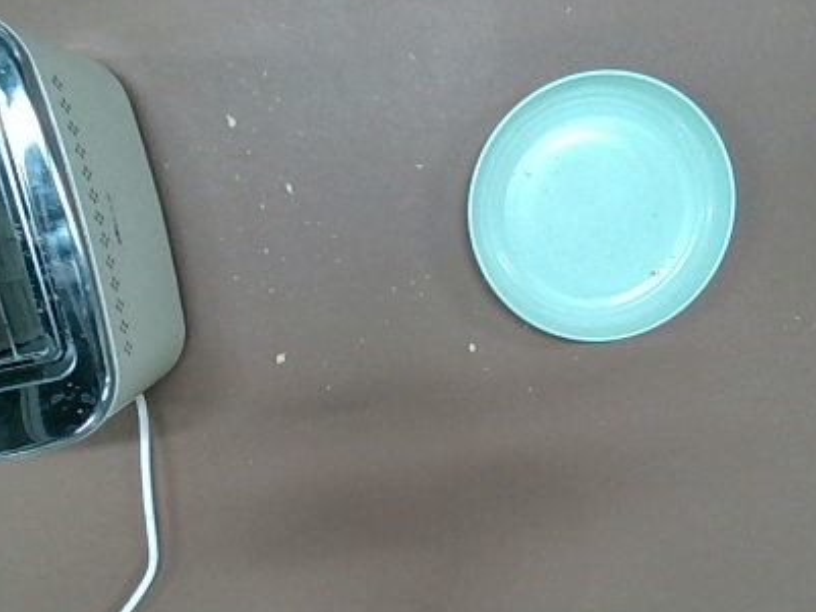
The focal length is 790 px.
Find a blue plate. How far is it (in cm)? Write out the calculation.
Location: (601, 194)
Edge pixels: (601, 72), (601, 340)
Span in the image = 340 - 72 = 268 px
True span ≈ 19.8 cm
Distance = focal length × true span / span in the image = 790 × 19.8 / 268 = 58.4 cm
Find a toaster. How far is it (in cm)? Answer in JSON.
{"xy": [9, 137], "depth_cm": 41.8}
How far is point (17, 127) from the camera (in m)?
0.418
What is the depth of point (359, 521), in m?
0.653
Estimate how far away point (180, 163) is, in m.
0.598
